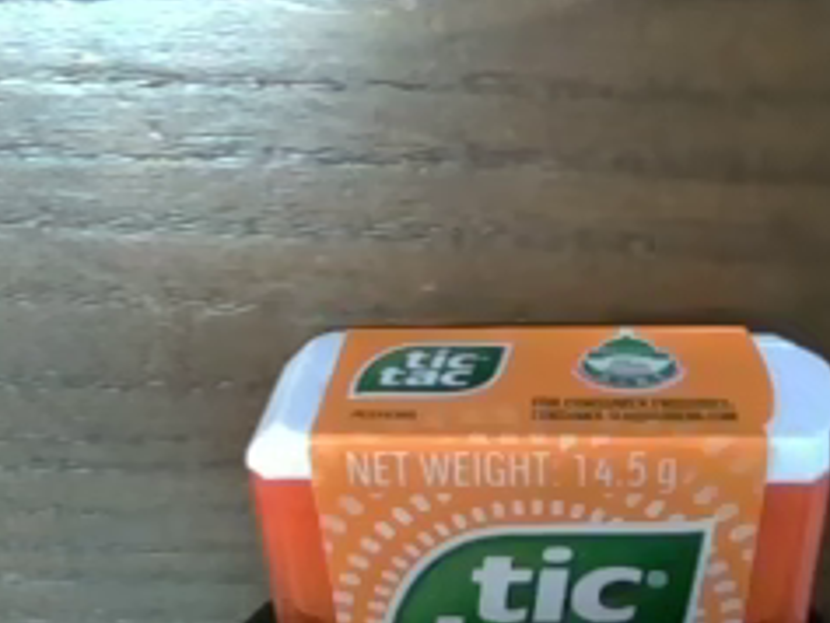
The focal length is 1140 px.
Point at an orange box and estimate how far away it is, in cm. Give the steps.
Position in the image: (548, 488)
Opposite edges: (278, 603), (807, 603)
Size in the image = 807 - 278 = 529 px
True size: about 3.5 cm
Distance from the camera = focal length * true size / size in the image = 1140 * 3.5 / 529 = 7.5 cm
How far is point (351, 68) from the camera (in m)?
0.08
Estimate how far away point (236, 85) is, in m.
0.08
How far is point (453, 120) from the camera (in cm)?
8.1
